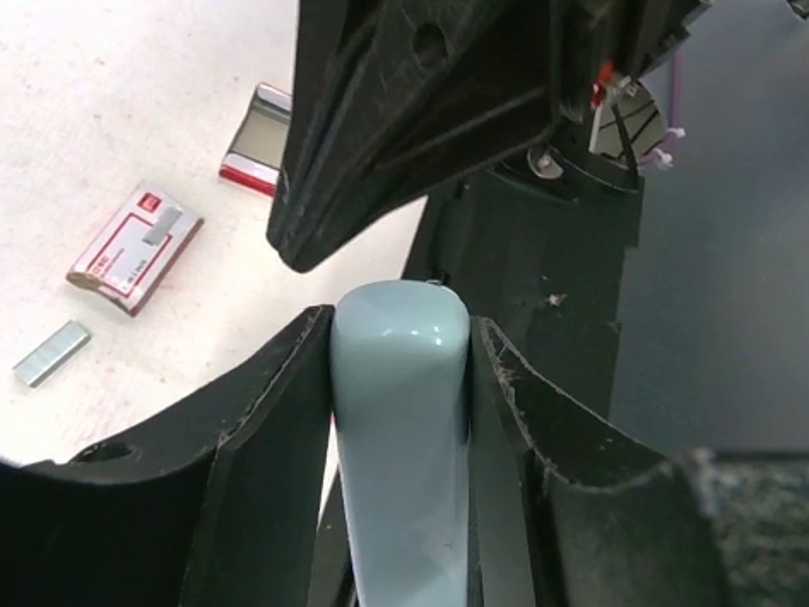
How wide must the gripper open to fit around the small red-and-white box located at (x=127, y=260) in cm? Just the number.
=> 4.2
From the image, estimate how long the small red-and-white box located at (x=127, y=260) really is. Measure in cm. Just the number.
=> 6.4
